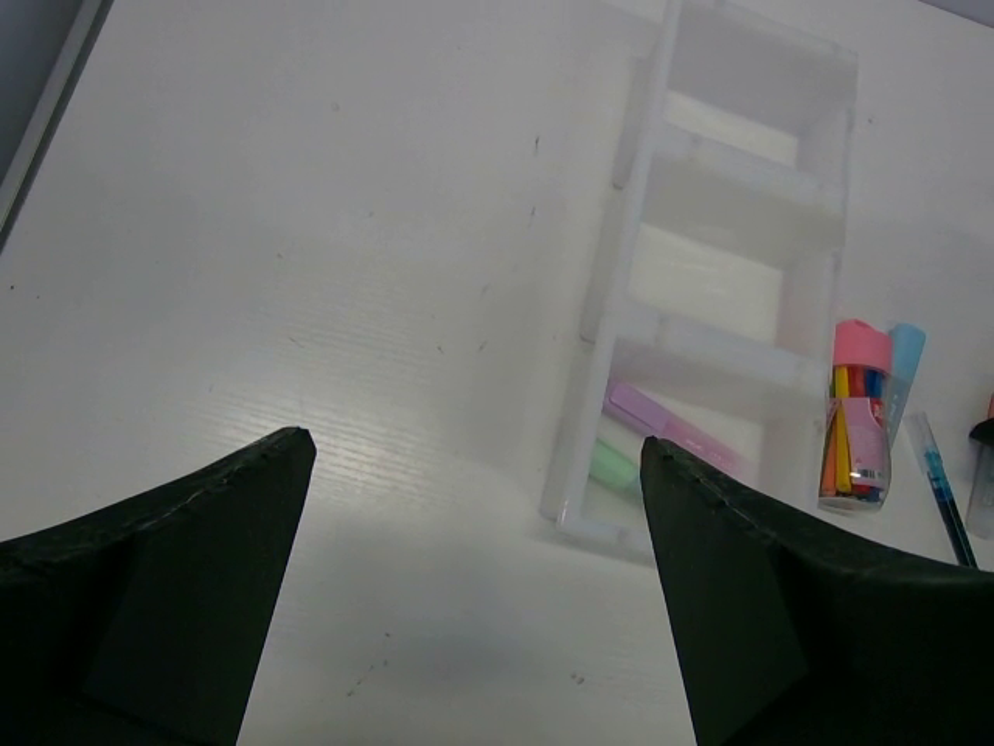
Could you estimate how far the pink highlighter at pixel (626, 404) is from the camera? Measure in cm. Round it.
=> 39 cm
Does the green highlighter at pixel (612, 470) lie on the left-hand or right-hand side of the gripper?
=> right
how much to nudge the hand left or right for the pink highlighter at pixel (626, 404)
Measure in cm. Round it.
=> right: 9 cm
